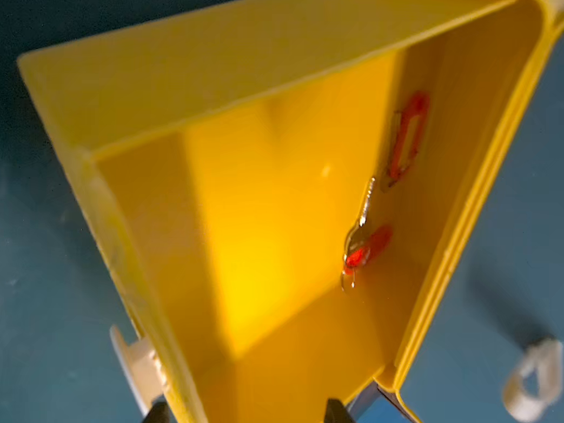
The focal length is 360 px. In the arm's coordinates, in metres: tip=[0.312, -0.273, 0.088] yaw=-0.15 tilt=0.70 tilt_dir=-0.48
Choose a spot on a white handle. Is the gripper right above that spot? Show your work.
White handle: at (544, 356)
Going straight down, the gripper lands at: (136, 239)
Gap right in the image ≈ 0.080 m
Gap up in the image ≈ -0.009 m
Image right, in the arm's axes = (cos(yaw), sin(yaw)) = (cos(-0.15), sin(-0.15)) = (0.989, -0.149)
Image up, in the arm's axes = (-sin(yaw), cos(yaw)) = (0.149, 0.989)
Move = gap right · image right + gap up · image up = 0.080 · (0.989, -0.149) + (-0.009) · (0.149, 0.989) = (0.078, -0.021) m
Goal = tip + move = (0.312, -0.273) + (0.078, -0.021) = (0.390, -0.294) m
Distance to move = √(0.078² + (-0.021)²) = 0.081 m
Lined up (within 0.02 m)? 0.081 ≥ 0.02, so no
